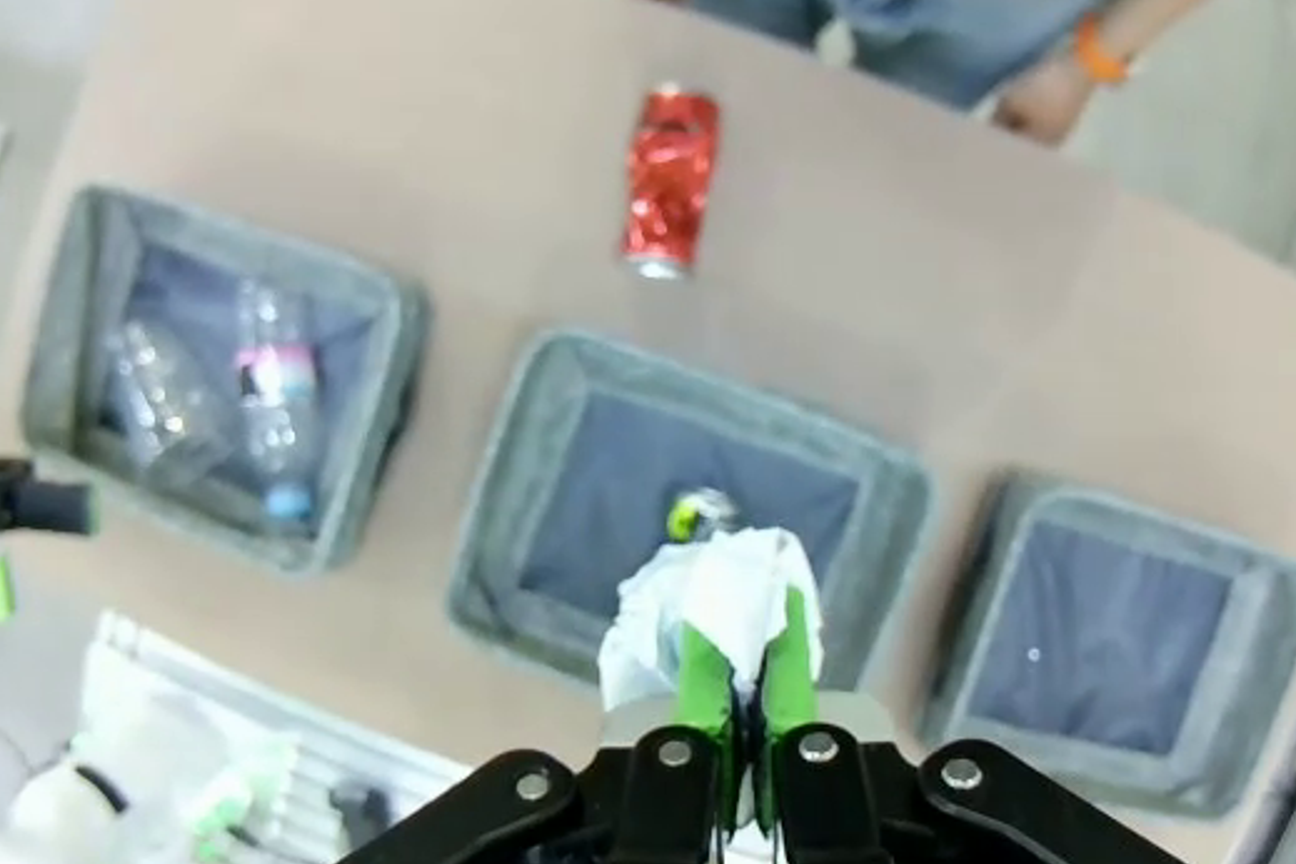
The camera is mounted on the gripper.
the bottle located at (275,368) depth value - 24 inches.
the red can located at (675,136) est. width - 2 inches.
the red can located at (675,136) z distance from camera - 24 inches.
the red can located at (675,136) estimated length - 5 inches.
